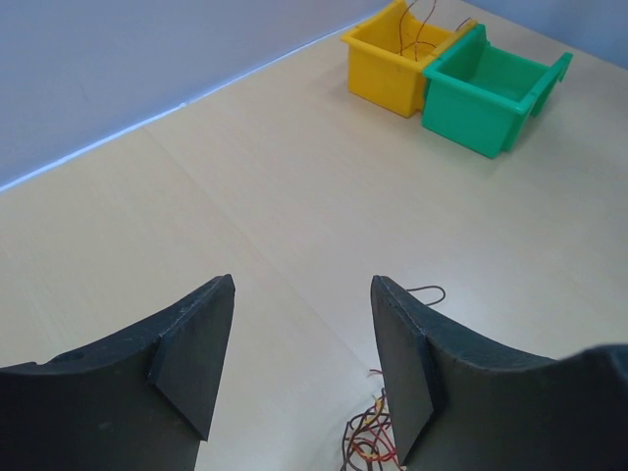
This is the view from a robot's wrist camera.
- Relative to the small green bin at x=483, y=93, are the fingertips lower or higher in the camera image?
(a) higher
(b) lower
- (b)
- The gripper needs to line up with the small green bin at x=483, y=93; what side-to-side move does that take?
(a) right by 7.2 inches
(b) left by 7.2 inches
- (a)
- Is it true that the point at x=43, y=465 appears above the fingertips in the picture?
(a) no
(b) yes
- (a)
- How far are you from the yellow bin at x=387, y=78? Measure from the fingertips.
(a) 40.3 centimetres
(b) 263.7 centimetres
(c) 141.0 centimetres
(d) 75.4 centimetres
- (a)
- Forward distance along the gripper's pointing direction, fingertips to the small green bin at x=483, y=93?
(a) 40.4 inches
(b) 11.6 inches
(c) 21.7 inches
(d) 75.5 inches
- (b)
